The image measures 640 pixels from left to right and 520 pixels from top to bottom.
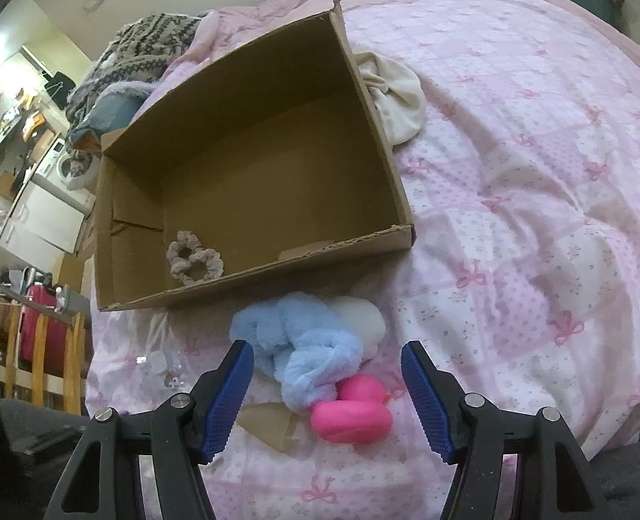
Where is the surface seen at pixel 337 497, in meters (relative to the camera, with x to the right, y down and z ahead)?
(0.010, 0.148, 0.128)

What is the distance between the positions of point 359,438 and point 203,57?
3.508 feet

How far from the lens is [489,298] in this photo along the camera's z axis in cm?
16.4

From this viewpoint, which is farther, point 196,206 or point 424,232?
point 196,206

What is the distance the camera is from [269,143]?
27.3 centimetres

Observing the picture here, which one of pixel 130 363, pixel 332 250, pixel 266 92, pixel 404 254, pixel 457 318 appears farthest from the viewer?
pixel 130 363

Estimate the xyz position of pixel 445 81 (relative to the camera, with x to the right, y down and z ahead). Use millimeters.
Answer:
(155, -229, 274)

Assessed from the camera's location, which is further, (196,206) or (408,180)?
(196,206)

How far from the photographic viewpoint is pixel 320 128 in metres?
0.254

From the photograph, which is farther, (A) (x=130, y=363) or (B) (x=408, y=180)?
(A) (x=130, y=363)

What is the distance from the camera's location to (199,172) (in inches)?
11.97

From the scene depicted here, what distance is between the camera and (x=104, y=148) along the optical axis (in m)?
0.238

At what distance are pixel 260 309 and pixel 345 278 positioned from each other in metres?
0.075

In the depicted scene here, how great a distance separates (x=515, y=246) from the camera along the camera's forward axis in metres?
0.173

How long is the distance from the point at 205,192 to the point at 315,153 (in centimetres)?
13.6

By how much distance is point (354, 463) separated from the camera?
142mm

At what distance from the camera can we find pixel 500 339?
151mm

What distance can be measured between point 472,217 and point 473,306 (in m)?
0.083

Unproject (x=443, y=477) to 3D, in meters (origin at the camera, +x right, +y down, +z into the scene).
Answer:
(0.071, 0.125, 0.113)

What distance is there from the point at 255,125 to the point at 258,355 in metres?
0.241

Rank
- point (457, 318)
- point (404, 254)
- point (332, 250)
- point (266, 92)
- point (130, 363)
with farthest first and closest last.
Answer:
point (130, 363) → point (266, 92) → point (404, 254) → point (457, 318) → point (332, 250)

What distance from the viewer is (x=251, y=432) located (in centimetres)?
17.5

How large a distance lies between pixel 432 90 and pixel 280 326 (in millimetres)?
313
